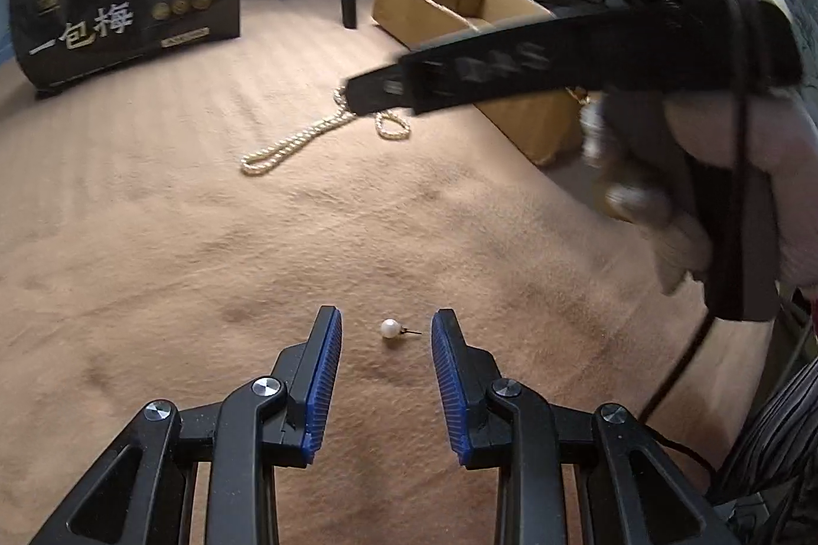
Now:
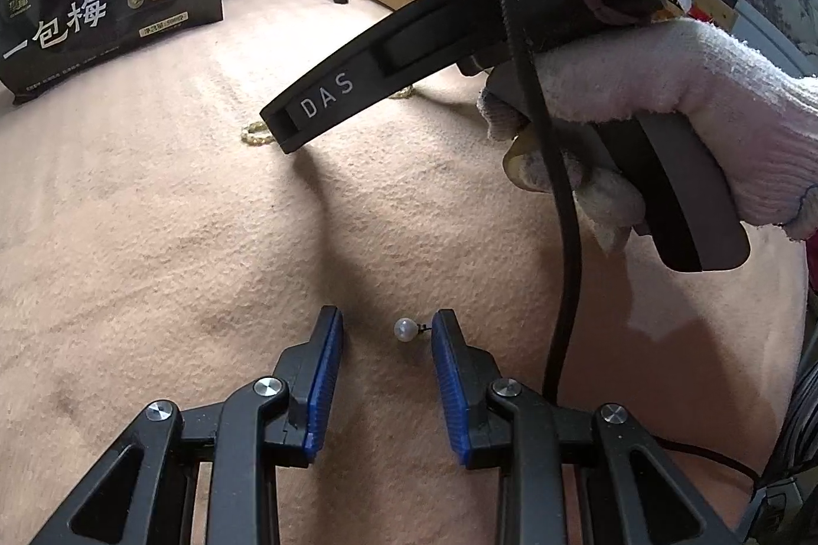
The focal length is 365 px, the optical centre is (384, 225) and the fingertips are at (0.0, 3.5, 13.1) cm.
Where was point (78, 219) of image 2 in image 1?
[110, 218]
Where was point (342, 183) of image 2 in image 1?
[345, 205]
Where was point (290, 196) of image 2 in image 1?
[301, 213]
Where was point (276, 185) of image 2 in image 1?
[289, 202]
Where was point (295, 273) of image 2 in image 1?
[304, 277]
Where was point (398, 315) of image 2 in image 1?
[385, 316]
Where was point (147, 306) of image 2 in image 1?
[178, 298]
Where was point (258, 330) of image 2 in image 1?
[272, 322]
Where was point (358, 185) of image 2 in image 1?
[358, 208]
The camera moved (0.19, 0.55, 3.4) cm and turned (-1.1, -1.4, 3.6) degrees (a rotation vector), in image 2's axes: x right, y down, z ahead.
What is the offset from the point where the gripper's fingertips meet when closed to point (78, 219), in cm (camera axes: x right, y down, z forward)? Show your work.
In image 1: (110, 218)
Lens distortion: too large to triangulate
Depth ~ 13.5 cm
Right of the camera ~ -15.4 cm
Down from the camera ~ -0.3 cm
Offset = (right, down, depth) - fingertips = (-15.4, -0.3, 13.5) - (0.0, 3.5, 13.1) = (-15.4, -3.8, 0.4) cm
Between the fingers? no
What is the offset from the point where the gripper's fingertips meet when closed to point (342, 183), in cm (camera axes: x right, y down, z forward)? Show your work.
In image 1: (345, 205)
Lens distortion: small
With the camera's turn undone = (345, 205) rotated by (1.1, 1.4, -3.6) degrees = (353, 200)
Disparity in y = 200 - 183 = 17 px
Pixels from centre = 200 - 225 = -25 px
Depth = (focal length * move down - pixels from centre * move ahead) / disparity = (365 * 0.55 - (-25) * 3.4) / 17 = (200.75 - (-85)) / 17 = 285.75 / 17 = 16.8 cm
Right of the camera = (x - centre x) * depth / focal length = (342 - 384) * 16.8 / 365 = -1.9 cm
Down from the camera = (y - centre y) * depth / focal length = (183 - 225) * 16.8 / 365 = -1.9 cm
Offset = (right, down, depth) - fingertips = (-1.9, -1.9, 16.8) - (0.0, 3.5, 13.1) = (-1.9, -5.4, 3.7) cm
Between the fingers? no
